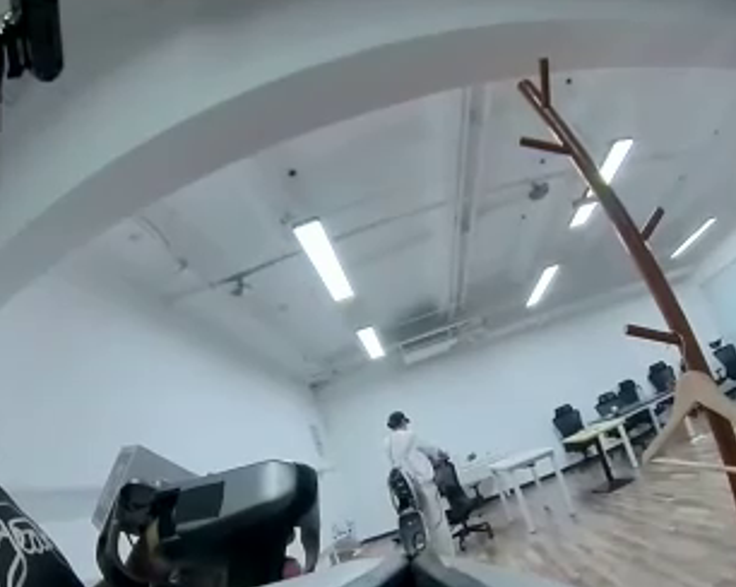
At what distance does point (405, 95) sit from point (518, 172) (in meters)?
2.813

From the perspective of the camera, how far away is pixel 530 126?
3020mm

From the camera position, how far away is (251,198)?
280.6 centimetres

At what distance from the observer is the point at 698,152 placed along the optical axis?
3.614 m

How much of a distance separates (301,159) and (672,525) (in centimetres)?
372.0

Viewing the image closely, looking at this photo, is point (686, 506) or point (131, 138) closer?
point (131, 138)

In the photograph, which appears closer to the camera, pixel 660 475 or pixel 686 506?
pixel 686 506

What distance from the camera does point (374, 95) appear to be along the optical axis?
1.076 m

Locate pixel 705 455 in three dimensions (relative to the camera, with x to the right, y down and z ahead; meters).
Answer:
(3.501, 1.520, 2.546)

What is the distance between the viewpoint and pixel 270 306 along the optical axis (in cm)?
408.8

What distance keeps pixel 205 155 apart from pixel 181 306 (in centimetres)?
258.0

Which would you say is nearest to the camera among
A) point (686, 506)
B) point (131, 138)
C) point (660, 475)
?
point (131, 138)

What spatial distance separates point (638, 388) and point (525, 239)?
3.086 metres

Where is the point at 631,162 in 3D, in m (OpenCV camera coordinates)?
(3.008, -1.697, 3.654)

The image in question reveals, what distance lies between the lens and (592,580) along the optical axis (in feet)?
4.733

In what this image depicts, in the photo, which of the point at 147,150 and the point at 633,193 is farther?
the point at 633,193

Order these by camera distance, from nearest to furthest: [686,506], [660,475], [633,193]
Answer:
[686,506] → [660,475] → [633,193]

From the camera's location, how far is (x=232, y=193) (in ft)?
8.860

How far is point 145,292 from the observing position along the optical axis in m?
2.823

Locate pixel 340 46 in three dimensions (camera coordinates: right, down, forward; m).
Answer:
(-0.090, -0.696, 0.975)

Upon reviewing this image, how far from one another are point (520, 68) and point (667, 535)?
8.937ft

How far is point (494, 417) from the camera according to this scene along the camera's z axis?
16.437 feet

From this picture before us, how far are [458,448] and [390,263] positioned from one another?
2929 millimetres
